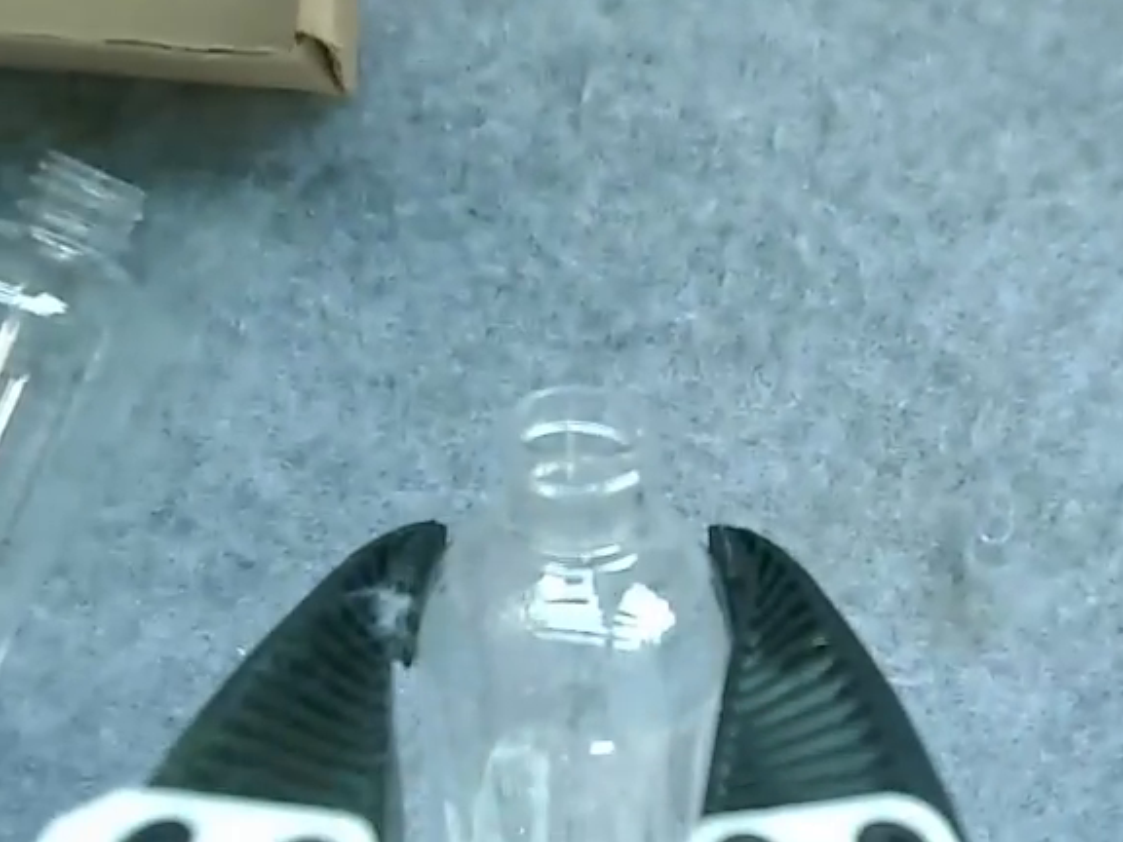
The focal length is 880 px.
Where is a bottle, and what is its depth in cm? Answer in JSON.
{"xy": [43, 279], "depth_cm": 18.7}
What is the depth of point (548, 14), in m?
0.196
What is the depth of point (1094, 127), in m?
0.215
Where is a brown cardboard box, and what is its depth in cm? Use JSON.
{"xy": [242, 0], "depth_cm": 18.6}
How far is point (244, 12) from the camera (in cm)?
18.6
